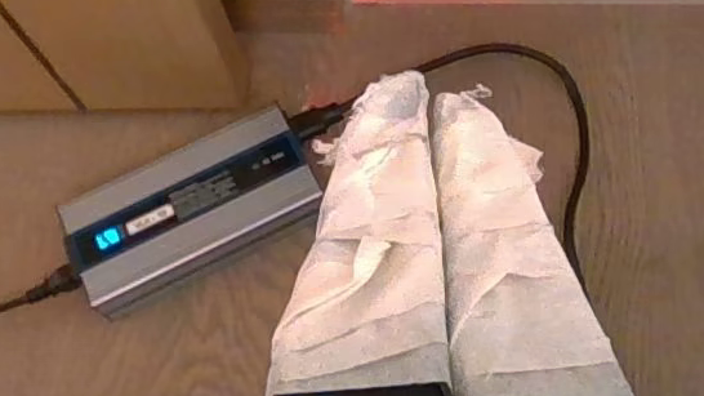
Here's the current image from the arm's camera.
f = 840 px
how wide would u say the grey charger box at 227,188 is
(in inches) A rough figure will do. That'd be about 4 inches.
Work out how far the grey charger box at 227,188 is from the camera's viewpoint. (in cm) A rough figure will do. Approximately 76 centimetres.
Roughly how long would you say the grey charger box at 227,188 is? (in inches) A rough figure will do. About 9 inches, I think.
